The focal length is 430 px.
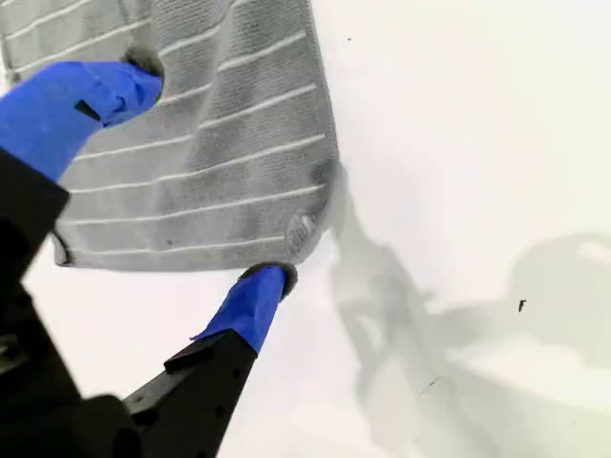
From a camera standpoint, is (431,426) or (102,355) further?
(102,355)

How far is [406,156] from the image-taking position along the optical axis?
0.187 meters

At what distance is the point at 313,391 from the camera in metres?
0.233

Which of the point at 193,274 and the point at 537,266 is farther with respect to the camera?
the point at 193,274

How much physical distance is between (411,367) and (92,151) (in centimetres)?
21.1

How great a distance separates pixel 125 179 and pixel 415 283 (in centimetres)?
17.0

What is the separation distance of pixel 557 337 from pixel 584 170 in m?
0.066

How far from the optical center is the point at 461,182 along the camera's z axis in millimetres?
178

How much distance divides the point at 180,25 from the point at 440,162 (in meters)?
0.133

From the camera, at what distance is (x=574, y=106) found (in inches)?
6.12

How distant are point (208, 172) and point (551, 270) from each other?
16.1 centimetres

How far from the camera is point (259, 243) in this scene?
0.221m

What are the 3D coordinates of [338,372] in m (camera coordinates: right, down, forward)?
(0.015, 0.075, 0.223)

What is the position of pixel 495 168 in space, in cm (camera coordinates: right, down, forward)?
(7.4, -2.4, 17.1)

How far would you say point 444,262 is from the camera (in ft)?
0.614

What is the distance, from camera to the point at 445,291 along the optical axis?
189mm

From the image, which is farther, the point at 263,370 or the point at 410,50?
the point at 263,370

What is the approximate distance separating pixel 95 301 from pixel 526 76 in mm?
287

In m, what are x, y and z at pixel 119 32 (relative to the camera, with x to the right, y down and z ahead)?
(-0.095, -0.098, 0.217)

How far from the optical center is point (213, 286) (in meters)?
0.244

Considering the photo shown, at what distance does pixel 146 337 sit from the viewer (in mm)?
280
